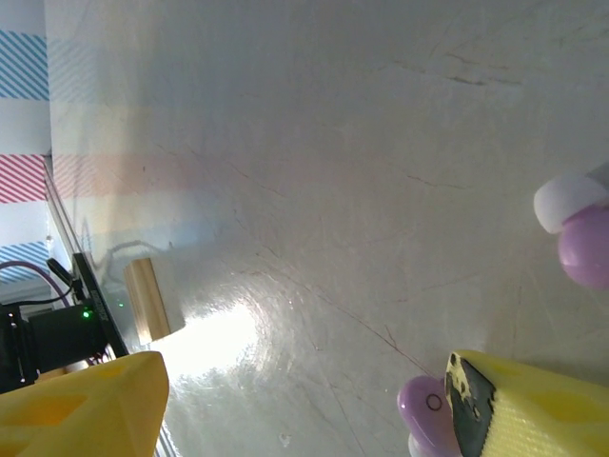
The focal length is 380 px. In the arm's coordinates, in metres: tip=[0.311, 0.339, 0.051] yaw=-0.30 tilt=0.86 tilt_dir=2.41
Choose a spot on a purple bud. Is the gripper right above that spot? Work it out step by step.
Purple bud: pixel (425, 410)
Going straight down, the gripper lands at: (393, 327)
Error right in the picture ≈ 0.019 m
Error up in the picture ≈ -0.015 m
Picture right, in the arm's axes = (cos(yaw), sin(yaw)) = (cos(-0.30), sin(-0.30)) = (0.955, -0.296)
Picture up, in the arm's axes = (-sin(yaw), cos(yaw)) = (0.296, 0.955)
Move = error right × picture right + error up × picture up = 0.019 × (0.955, -0.296) + (-0.015) × (0.296, 0.955) = (0.014, -0.020) m
Target = tip + move = (0.311, 0.339) + (0.014, -0.020) = (0.325, 0.319) m
Distance to move = √(0.014² + (-0.020)²) = 0.024 m
Lined up (within 0.02 m)? 0.024 ≥ 0.02, so no
